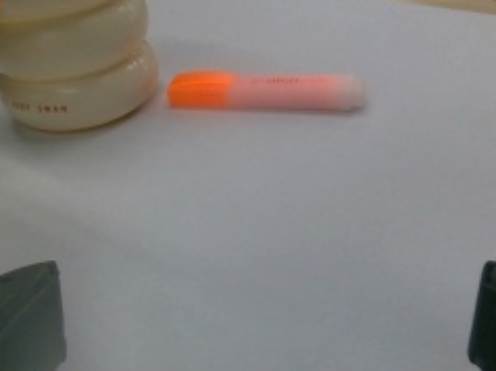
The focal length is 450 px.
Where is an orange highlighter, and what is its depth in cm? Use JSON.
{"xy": [201, 88], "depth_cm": 27.8}
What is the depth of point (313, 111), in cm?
26.6
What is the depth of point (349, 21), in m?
0.366
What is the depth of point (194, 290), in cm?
17.8
